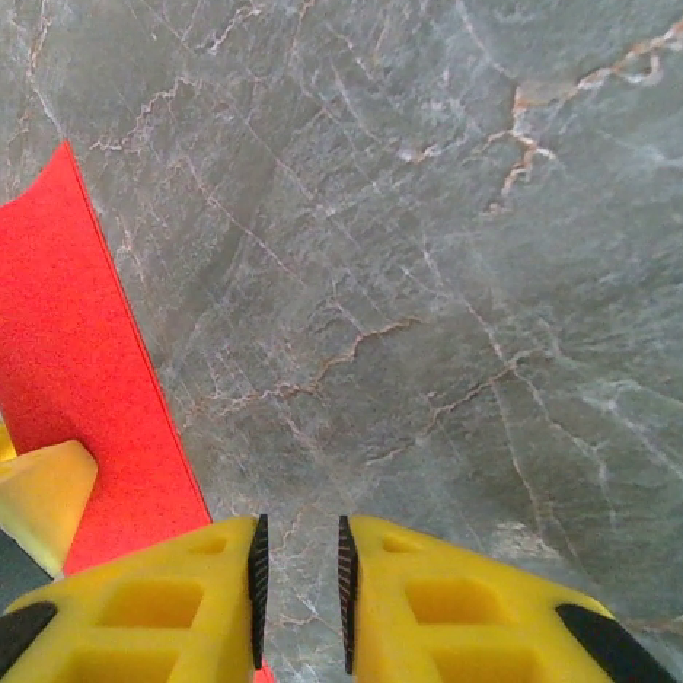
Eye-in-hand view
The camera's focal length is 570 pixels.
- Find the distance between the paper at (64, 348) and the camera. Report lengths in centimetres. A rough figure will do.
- The camera is 19 cm from the paper at (64, 348).
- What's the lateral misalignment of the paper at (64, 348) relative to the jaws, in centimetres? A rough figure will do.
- Just about 8 cm left.
